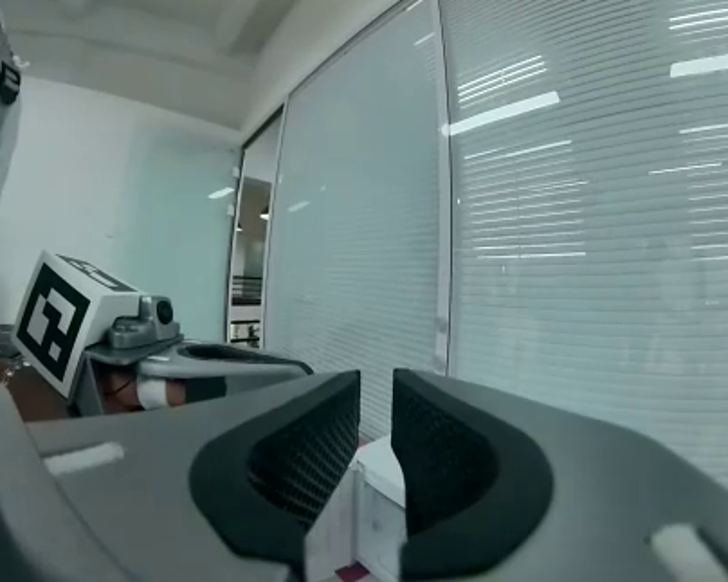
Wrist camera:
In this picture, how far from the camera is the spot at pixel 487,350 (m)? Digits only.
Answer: 0.67
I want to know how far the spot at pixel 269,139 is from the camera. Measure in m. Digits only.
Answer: 2.02
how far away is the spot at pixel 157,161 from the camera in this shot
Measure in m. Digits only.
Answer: 2.00
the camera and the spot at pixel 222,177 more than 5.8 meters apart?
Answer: no
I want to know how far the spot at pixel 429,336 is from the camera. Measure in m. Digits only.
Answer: 0.79
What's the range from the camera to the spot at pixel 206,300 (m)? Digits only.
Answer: 2.46
